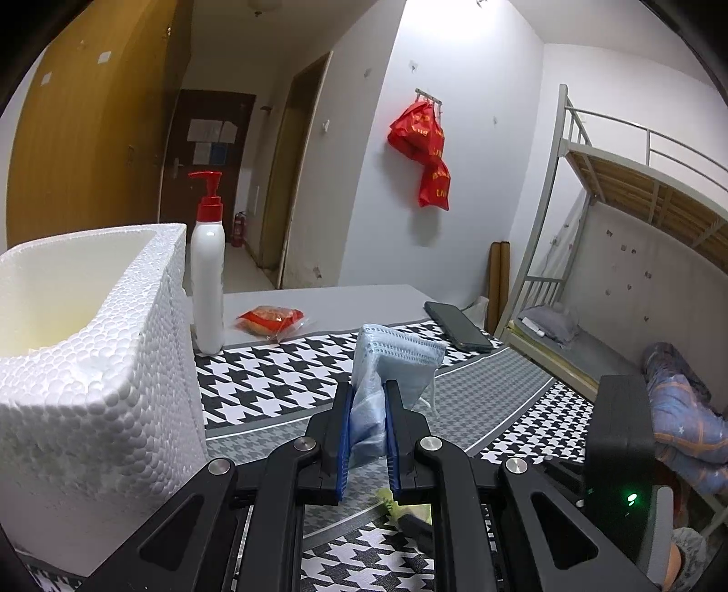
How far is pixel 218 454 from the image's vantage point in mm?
181

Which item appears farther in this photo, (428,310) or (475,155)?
(475,155)

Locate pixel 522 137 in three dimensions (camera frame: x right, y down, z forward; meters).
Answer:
(1.284, -1.474, 1.692)

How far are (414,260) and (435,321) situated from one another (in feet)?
4.048

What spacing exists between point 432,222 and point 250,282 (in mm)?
1667

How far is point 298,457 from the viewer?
2.82 inches

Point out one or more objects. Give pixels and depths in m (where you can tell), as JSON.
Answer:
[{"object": "crumpled pale-blue mask", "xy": [391, 364], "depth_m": 0.115}, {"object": "white foam box", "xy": [82, 364]}]

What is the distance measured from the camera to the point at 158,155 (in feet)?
6.548

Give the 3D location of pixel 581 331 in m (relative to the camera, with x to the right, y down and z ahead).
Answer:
(1.556, 0.107, 1.590)

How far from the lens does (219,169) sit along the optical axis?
2.814 metres

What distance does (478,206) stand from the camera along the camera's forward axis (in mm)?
1775

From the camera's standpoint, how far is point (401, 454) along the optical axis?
2.99 inches

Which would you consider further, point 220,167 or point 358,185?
point 220,167

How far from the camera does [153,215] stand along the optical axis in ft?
7.575

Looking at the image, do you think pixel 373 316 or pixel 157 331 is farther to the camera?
pixel 373 316

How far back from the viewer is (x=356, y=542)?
5.71 inches

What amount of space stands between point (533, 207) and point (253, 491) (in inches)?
101.16

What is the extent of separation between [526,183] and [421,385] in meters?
2.572
